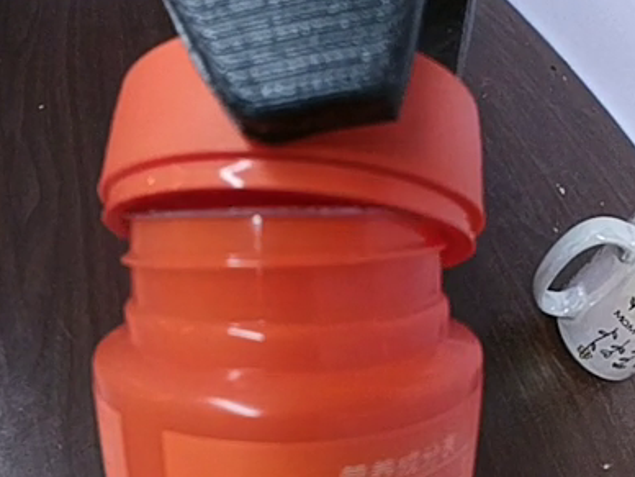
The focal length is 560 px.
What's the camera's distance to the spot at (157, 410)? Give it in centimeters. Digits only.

5.3

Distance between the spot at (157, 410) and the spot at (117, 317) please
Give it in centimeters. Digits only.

27.4

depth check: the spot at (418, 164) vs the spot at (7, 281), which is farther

spot at (7, 281)

